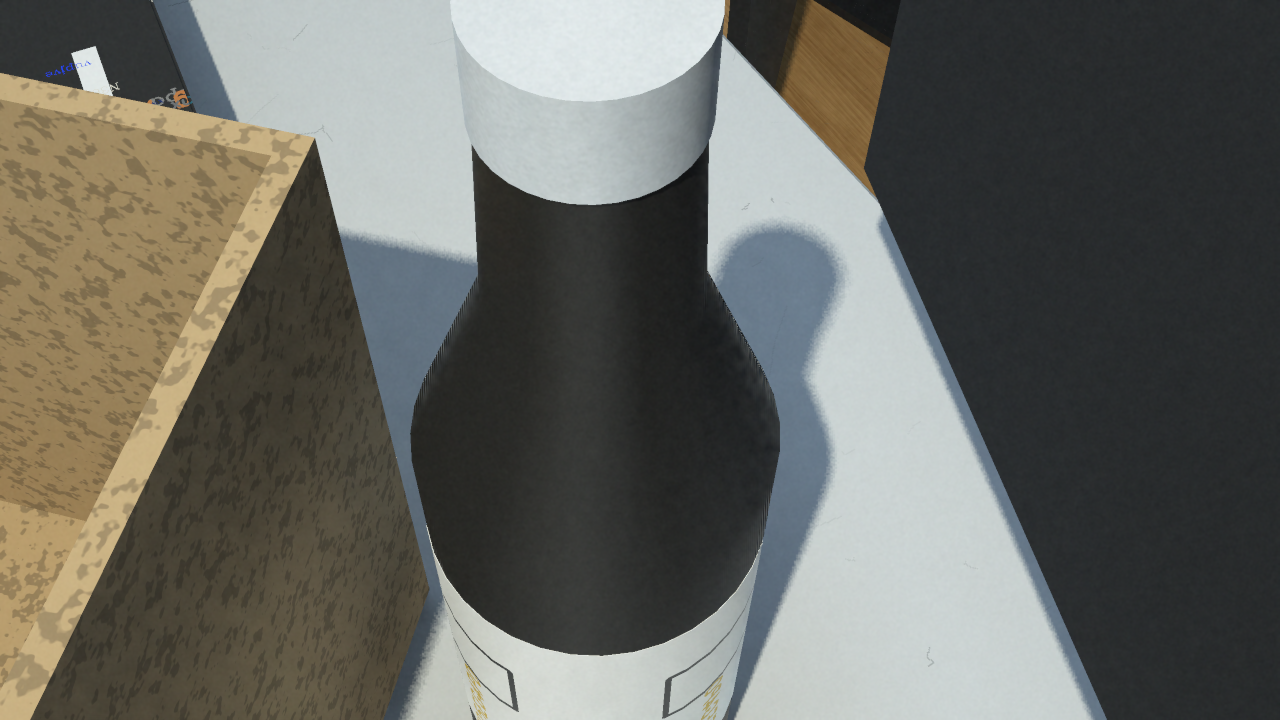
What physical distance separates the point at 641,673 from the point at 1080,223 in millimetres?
105

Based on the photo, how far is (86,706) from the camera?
0.191 meters

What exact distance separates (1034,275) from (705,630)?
8.5cm

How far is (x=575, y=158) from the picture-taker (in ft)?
0.525

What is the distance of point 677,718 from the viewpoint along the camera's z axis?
280 millimetres

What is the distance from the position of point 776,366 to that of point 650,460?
20.6 cm

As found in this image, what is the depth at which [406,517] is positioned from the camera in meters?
0.332

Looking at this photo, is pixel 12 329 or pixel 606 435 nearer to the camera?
pixel 606 435

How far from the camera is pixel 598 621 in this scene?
0.230 meters

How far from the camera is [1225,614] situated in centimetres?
21.8

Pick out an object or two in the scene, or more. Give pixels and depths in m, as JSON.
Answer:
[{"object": "bottle", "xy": [594, 376], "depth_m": 0.196}]

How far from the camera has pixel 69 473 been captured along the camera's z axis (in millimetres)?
352

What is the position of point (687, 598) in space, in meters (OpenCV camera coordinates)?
(0.007, 0.038, 0.232)

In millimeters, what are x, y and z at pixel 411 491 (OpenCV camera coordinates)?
(-60, 35, 387)

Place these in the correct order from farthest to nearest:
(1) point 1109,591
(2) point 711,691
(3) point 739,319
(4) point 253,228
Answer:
(3) point 739,319 > (2) point 711,691 > (1) point 1109,591 > (4) point 253,228

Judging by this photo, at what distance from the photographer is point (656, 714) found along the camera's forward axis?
0.272 metres

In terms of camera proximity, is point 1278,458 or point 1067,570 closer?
point 1278,458
